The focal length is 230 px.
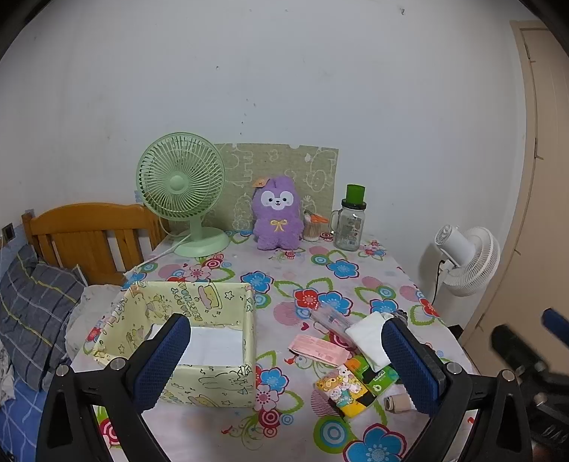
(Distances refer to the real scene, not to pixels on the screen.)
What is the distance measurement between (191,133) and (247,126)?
239mm

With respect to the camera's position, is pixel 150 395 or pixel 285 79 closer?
pixel 150 395

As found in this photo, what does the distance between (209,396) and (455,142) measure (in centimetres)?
104.6

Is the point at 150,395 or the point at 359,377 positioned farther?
the point at 359,377

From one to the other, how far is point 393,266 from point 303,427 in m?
0.489

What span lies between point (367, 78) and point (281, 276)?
26.07 inches

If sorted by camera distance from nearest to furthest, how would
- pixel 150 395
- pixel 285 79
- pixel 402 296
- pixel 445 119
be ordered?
pixel 150 395 < pixel 402 296 < pixel 285 79 < pixel 445 119

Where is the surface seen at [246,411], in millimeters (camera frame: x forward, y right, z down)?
(221, -49, 226)

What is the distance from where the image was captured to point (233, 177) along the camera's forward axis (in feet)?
2.286

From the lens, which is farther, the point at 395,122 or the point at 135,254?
the point at 135,254

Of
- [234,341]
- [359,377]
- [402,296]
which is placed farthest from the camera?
[402,296]

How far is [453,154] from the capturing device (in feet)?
2.259

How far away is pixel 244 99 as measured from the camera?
0.604 metres

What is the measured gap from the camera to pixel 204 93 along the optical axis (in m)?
0.582

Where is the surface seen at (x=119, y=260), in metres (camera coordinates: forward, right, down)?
(0.754, -0.669, 0.104)

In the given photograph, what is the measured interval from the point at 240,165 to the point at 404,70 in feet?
2.179

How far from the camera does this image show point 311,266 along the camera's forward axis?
56.4 cm

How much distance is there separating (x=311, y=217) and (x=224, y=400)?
0.535 m

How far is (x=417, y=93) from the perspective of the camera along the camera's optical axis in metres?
0.602

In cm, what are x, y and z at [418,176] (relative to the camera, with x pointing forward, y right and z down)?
(72.3, 48.9, -20.8)

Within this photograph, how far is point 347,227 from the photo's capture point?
0.631 metres

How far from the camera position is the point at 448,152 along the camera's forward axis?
2.252 ft

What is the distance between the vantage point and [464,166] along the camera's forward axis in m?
0.707
